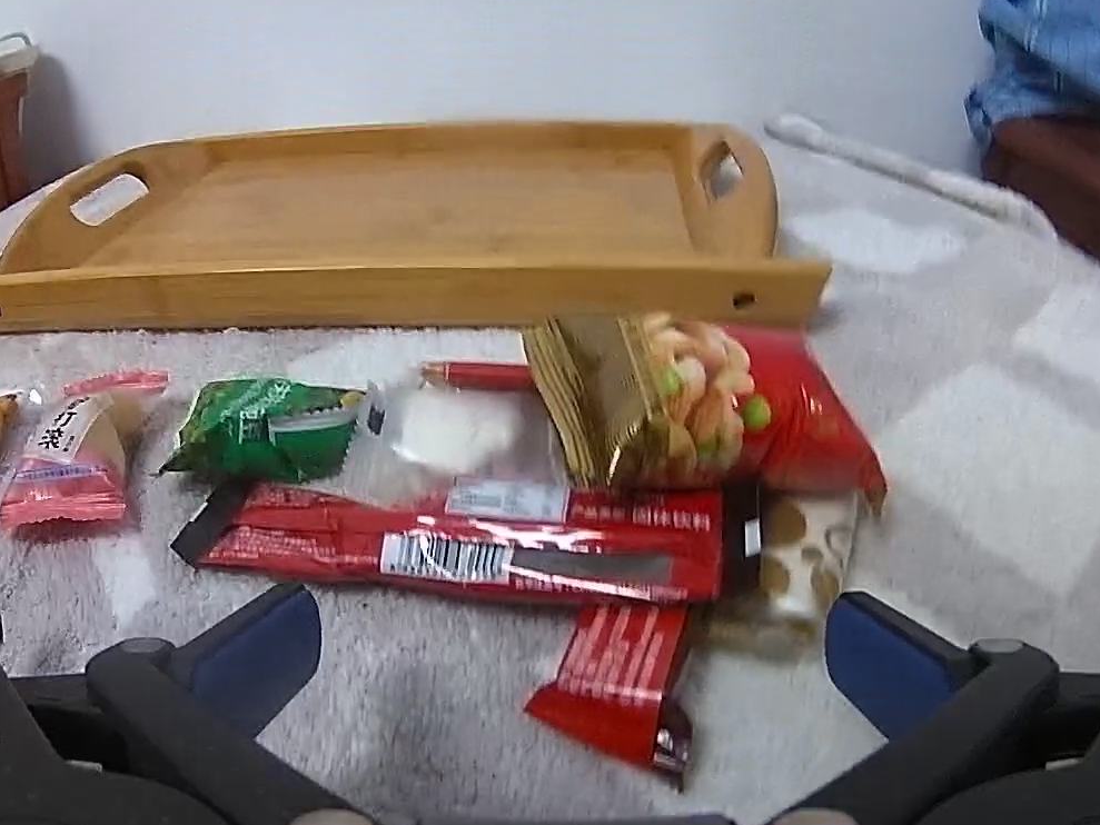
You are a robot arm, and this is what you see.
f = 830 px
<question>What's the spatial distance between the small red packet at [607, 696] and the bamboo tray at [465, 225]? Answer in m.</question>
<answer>Around 0.264 m.</answer>
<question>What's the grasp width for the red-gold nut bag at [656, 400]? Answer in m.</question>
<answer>I'd say 0.040 m.</answer>
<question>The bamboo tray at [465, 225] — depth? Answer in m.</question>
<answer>Looks like 0.380 m.</answer>
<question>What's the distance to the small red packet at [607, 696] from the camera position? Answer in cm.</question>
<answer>Depth: 16.5 cm.</answer>
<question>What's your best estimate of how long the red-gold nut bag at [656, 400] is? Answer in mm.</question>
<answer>Approximately 78 mm.</answer>
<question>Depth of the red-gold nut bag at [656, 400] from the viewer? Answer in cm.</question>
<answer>18.8 cm or so.</answer>
